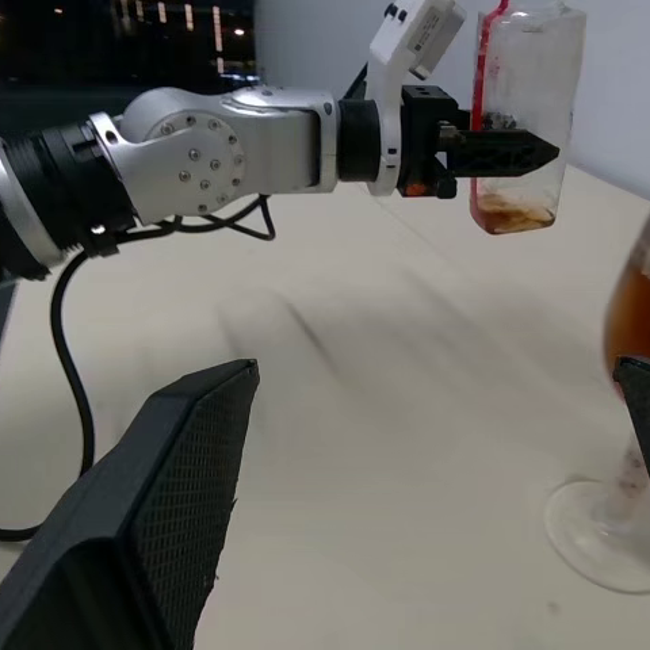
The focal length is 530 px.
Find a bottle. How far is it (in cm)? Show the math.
Pixel: (531, 39)
Edges: (473, 112), (571, 121)
Size in pixels = √((571 − 473)² + (121 − 112)²) = 98 px
True size ≈ 6.0 cm
Distance = focal length × true size ÷ size in pixels = 530 × 6.0 ÷ 98 = 32.4 cm
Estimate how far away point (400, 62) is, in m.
0.271
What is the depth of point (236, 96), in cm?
27.6
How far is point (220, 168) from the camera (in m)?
0.270
